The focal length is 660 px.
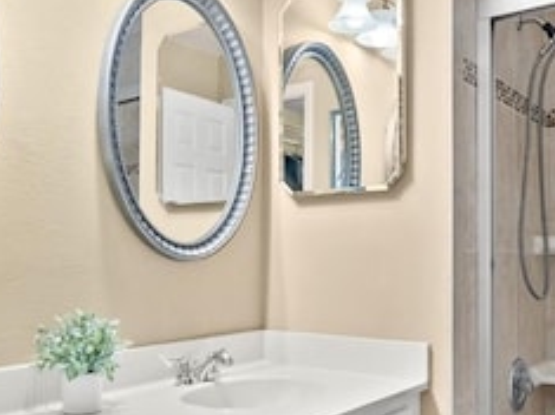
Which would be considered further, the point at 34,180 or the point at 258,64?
the point at 258,64

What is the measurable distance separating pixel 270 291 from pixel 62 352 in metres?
0.96

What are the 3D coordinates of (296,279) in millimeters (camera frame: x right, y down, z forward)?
(62, 254, 2250)

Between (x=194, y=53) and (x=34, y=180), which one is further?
(x=194, y=53)

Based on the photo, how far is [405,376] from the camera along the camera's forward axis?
1.96 m

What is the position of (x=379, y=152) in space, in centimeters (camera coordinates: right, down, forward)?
(31, -17, 208)

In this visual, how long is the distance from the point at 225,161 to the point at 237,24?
482mm

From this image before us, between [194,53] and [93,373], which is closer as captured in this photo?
[93,373]

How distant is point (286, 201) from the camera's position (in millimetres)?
2292

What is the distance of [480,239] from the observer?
82.9 inches

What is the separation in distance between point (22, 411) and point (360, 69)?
1.42m

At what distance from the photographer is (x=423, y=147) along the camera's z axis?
2.02 meters

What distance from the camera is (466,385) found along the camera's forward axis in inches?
77.9

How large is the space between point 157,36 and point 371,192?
81cm

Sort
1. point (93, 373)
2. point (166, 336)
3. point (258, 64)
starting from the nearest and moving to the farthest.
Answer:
point (93, 373) < point (166, 336) < point (258, 64)

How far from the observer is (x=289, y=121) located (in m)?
2.28

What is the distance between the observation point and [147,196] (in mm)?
1888

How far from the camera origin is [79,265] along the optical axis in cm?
169

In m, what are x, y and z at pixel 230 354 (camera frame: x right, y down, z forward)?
(-0.16, 0.48, 2.10)

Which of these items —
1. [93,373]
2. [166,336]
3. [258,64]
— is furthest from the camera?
[258,64]

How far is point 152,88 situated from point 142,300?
621 millimetres

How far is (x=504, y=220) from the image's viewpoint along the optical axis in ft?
7.43

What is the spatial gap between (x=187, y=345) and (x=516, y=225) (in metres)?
1.24
